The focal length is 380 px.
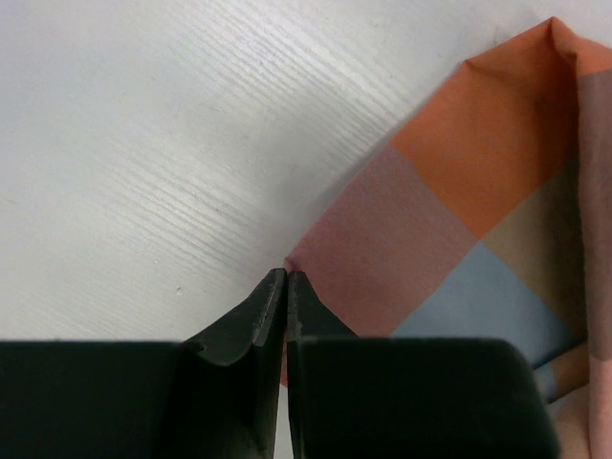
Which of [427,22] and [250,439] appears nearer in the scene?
[250,439]

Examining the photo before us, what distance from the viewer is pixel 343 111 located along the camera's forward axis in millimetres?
156

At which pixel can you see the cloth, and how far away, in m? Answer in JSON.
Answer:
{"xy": [459, 191], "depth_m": 0.161}

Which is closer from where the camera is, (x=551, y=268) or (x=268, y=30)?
(x=268, y=30)

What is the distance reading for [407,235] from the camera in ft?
0.546

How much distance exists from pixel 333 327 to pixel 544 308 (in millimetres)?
137

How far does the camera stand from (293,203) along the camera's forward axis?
0.166m

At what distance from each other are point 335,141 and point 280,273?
62 mm

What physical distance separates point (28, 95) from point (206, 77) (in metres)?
0.073

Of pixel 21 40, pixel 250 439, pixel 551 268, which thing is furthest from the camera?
pixel 551 268

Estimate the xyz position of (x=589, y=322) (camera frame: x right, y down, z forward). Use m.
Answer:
(0.125, 0.038, 0.160)

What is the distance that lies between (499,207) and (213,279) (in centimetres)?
13.3

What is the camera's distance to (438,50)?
0.150 m

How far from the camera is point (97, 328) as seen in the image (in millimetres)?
181

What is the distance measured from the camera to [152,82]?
0.151 metres

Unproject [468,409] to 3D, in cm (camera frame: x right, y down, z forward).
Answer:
(1.4, 1.4, 3.0)

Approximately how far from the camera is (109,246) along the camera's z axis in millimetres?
169

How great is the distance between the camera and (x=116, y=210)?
16.5 cm
